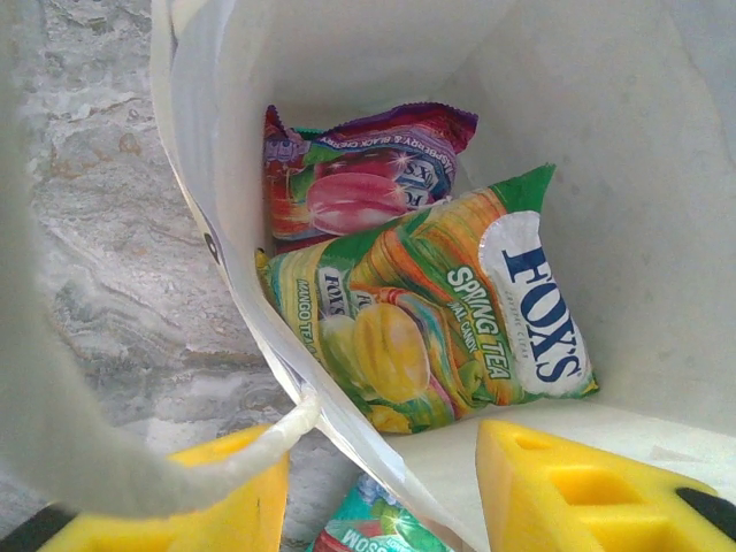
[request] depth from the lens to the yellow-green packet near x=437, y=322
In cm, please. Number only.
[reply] 20.1
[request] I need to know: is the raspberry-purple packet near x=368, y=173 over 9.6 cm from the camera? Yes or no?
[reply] Yes
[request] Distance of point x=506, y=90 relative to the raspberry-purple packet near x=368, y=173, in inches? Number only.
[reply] 3.7
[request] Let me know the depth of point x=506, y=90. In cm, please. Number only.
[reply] 24.5
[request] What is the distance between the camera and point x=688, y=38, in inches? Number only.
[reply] 6.3
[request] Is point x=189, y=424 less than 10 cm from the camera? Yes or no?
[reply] No
